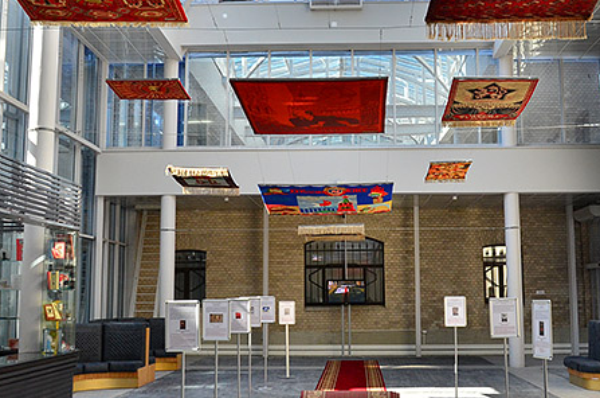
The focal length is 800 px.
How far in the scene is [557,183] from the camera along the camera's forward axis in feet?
62.0

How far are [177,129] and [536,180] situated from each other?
29.2 feet

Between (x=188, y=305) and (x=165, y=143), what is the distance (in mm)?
11681

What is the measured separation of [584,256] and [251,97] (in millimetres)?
14484

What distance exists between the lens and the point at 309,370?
18149mm

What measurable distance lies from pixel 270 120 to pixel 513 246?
8346 millimetres

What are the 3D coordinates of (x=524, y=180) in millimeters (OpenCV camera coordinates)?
(5366, -434, 18962)

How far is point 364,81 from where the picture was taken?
36.2 feet

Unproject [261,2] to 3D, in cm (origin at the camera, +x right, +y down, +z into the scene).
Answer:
(-101, -513, 2084)

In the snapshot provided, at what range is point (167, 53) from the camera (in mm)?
19926

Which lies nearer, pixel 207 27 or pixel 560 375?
pixel 560 375

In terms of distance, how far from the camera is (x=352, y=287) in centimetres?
2293

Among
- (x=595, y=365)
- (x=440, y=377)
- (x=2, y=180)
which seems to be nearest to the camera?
(x=2, y=180)

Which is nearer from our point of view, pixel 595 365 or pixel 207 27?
pixel 595 365

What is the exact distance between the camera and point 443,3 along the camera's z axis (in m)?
8.20

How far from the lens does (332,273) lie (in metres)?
23.1

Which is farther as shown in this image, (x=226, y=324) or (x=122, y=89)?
(x=122, y=89)

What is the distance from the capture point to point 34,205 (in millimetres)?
10538

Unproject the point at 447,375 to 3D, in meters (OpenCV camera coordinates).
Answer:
(3.18, 3.79, 17.22)

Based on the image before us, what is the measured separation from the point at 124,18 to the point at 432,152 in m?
11.5

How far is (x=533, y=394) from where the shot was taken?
13910 millimetres

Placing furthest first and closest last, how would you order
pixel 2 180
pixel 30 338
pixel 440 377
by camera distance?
1. pixel 440 377
2. pixel 30 338
3. pixel 2 180

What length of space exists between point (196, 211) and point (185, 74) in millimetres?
4421
